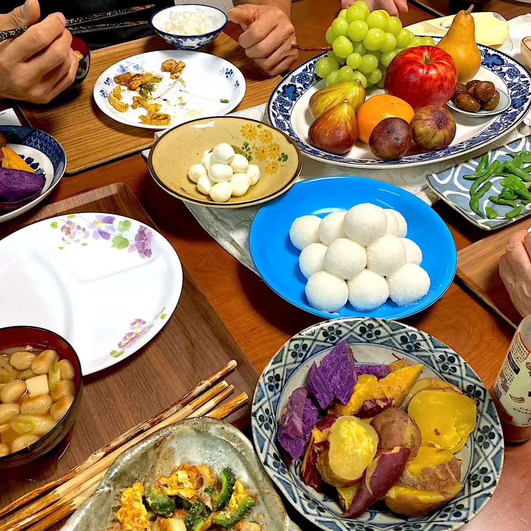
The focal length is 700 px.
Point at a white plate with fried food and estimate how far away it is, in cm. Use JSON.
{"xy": [168, 88], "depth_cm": 109.1}
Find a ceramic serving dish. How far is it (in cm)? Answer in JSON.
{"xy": [235, 135], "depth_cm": 92.5}
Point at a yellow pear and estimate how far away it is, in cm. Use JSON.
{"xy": [462, 46], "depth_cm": 101.7}
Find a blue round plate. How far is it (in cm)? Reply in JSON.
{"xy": [343, 198], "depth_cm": 88.2}
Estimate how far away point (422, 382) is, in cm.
69.2
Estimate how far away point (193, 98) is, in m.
1.078
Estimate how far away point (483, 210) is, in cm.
86.4
